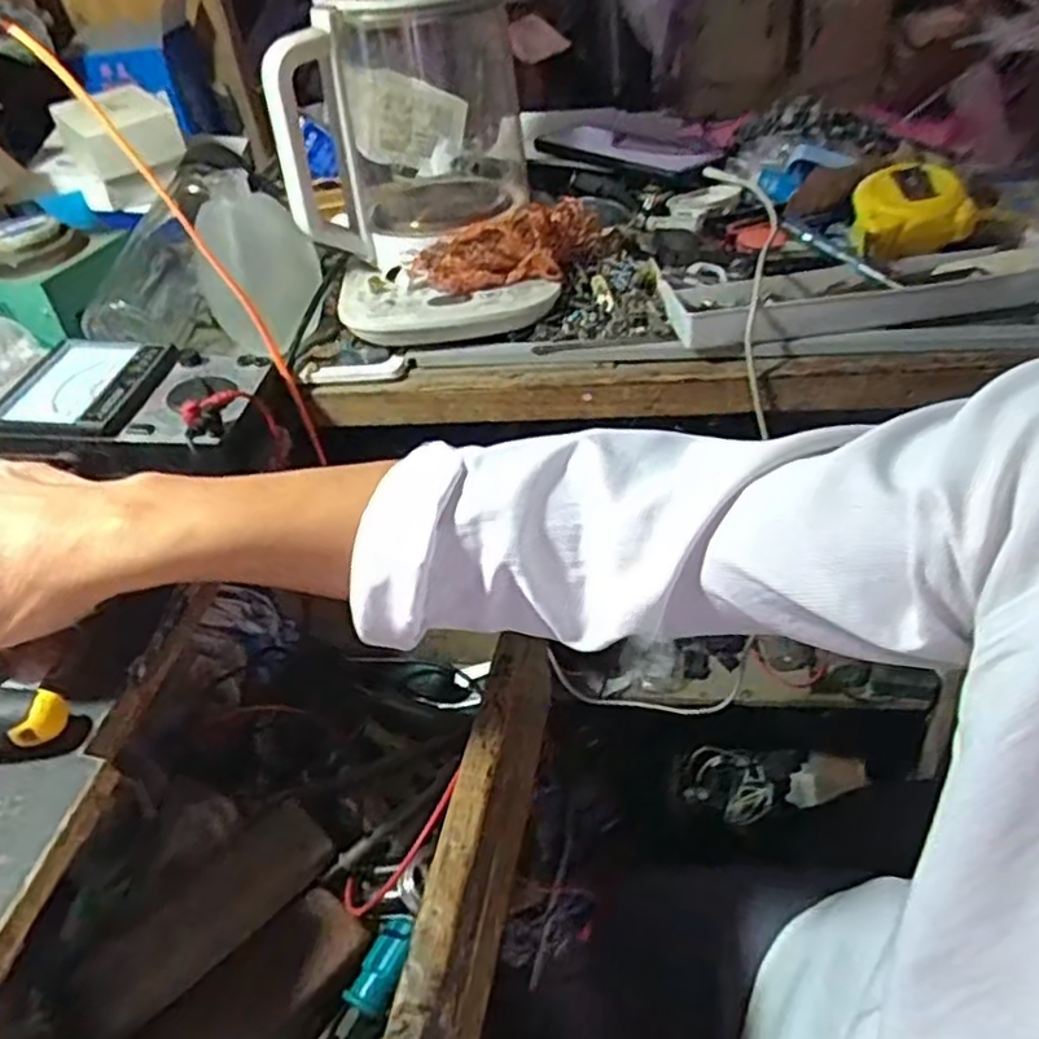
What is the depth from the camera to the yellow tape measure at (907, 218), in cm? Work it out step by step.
Edge pixels: (852, 212), (979, 213)
Actual span parallel to the image plane ≈ 9.1 cm
Apparent span = √((979 - 852)² + (213 - 212)²) = 127 px
Focal length ≈ 820 px
Distance = focal length × actual span / apparent span = 820 × 9.1 / 127 = 58.8 cm
